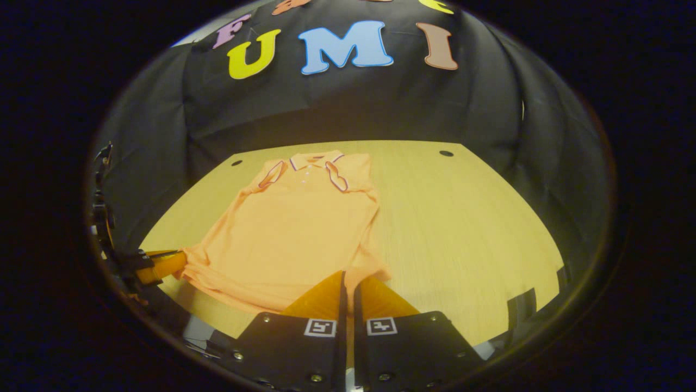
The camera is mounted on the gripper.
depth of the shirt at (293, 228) Approximately 31.0 centimetres.
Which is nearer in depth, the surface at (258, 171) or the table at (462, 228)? Going with the table at (462, 228).
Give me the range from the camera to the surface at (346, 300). Looks like 9.5 centimetres.
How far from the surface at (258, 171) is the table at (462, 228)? Roughly 60.6 centimetres.
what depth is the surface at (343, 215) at It's roughly 33.0 centimetres from the lens.
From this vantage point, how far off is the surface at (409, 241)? About 27.5 centimetres.
